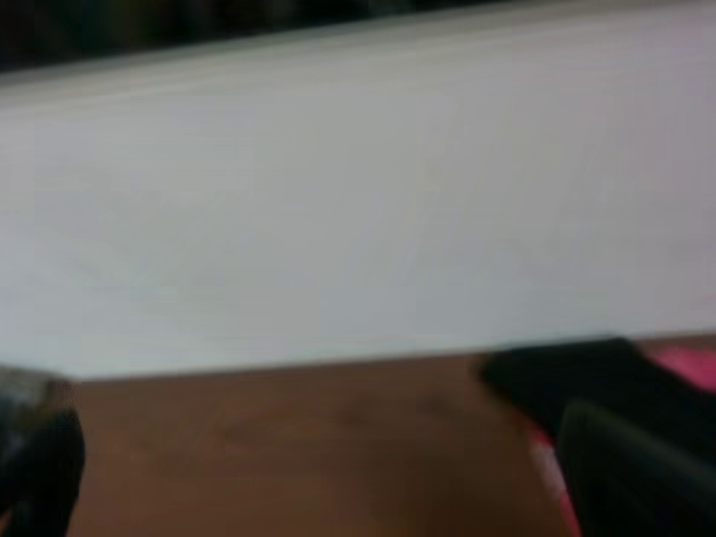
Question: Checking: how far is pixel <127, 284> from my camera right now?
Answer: 52.3 cm or so.

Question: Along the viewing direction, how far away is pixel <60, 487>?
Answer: Its depth is about 8.5 cm.

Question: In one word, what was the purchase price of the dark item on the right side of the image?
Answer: Unknown

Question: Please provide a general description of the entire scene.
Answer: The image is blurry and shows a brown surface in front of a broad, plain white panel or wall. A black item with some pink or red beside it is at the right, and dark shapes, probably the gripper's fingers, intrude at the lower corners. A dark, indistinct area is visible along the top edge.

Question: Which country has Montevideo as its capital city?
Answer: Montevideo is the capital city of Uruguay.

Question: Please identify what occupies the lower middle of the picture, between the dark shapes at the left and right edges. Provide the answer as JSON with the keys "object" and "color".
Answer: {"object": "flat surface", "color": "brown"}

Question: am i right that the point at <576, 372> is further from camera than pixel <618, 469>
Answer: Yes.

